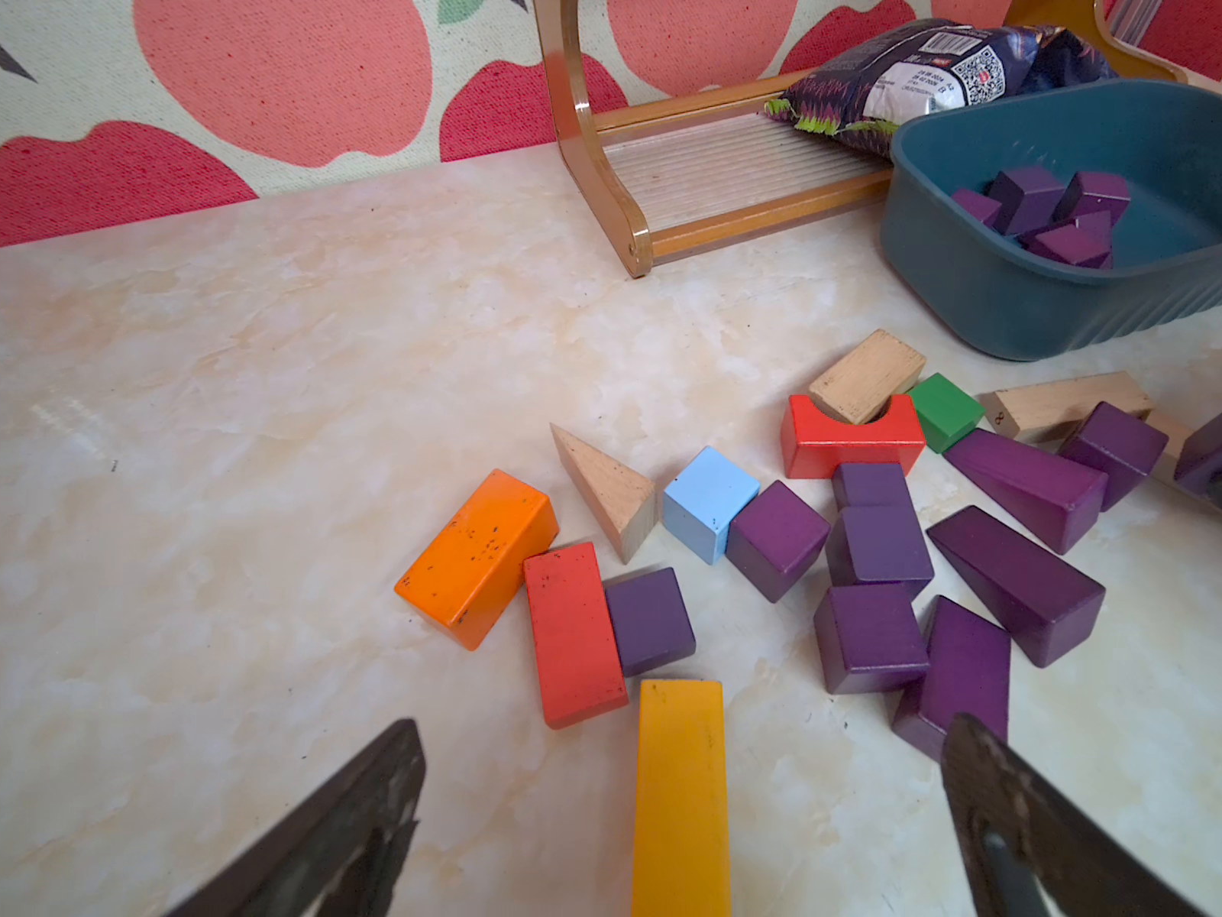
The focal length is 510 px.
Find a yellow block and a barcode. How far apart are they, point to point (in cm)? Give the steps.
Yellow block: pixel (682, 826), depth: about 15.8 cm
Barcode: pixel (947, 43), depth: about 36.1 cm
Gap across the image: about 42.0 cm
Depth gap = 36.1 - 15.8 = 20.3 cm
Straight-line distance = sqrt(gap across the image^2 + depth gap^2) = sqrt(42.0^2 + 20.3^2) = 46.6 cm
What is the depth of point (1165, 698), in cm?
19.3
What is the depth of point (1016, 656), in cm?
20.3
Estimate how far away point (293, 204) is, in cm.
39.7
